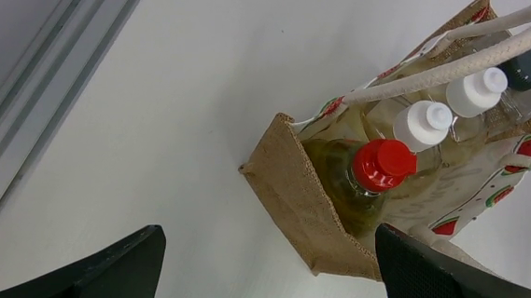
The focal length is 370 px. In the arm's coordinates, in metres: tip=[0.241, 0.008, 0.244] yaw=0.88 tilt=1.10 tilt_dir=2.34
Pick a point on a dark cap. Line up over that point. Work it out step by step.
Dark cap: at (527, 70)
Where the gripper would land: (221, 254)
Offset right in the image: about 0.199 m
Offset up in the image: about 0.123 m
Image right, in the arm's axes = (cos(yaw), sin(yaw)) = (cos(0.88), sin(0.88)) = (0.637, 0.771)
Image up, in the arm's axes = (-sin(yaw), cos(yaw)) = (-0.771, 0.637)
Move = offset right * image right + offset up * image up = 0.199 * (0.637, 0.771) + 0.123 * (-0.771, 0.637) = (0.032, 0.232) m
Target = tip + move = (0.241, 0.008) + (0.032, 0.232) = (0.273, 0.240) m
Distance to move = sqrt(0.032^2 + 0.232^2) = 0.234 m
Lined up before moving (within 0.02 m)? 0.234 >= 0.02, so no
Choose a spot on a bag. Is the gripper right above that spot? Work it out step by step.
Bag: at (279, 171)
Where the gripper would land: (221, 254)
Offset right in the image: about 0.038 m
Offset up in the image: about 0.064 m
Image right, in the arm's axes = (cos(yaw), sin(yaw)) = (cos(0.88), sin(0.88)) = (0.637, 0.771)
Image up, in the arm's axes = (-sin(yaw), cos(yaw)) = (-0.771, 0.637)
Move = offset right * image right + offset up * image up = 0.038 * (0.637, 0.771) + 0.064 * (-0.771, 0.637) = (-0.025, 0.070) m
Target = tip + move = (0.241, 0.008) + (-0.025, 0.070) = (0.216, 0.078) m
Distance to move = sqrt((-0.025)^2 + 0.070^2) = 0.074 m
Lined up (within 0.02 m)? 0.074 >= 0.02, so no
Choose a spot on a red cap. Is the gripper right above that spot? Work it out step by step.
Red cap: at (383, 162)
Where the gripper would land: (221, 254)
Offset right in the image: about 0.072 m
Offset up in the image: about 0.043 m
Image right, in the arm's axes = (cos(yaw), sin(yaw)) = (cos(0.88), sin(0.88)) = (0.637, 0.771)
Image up, in the arm's axes = (-sin(yaw), cos(yaw)) = (-0.771, 0.637)
Move = offset right * image right + offset up * image up = 0.072 * (0.637, 0.771) + 0.043 * (-0.771, 0.637) = (0.013, 0.083) m
Target = tip + move = (0.241, 0.008) + (0.013, 0.083) = (0.254, 0.091) m
Distance to move = sqrt(0.013^2 + 0.083^2) = 0.084 m
Lined up (within 0.02 m)? 0.084 >= 0.02, so no
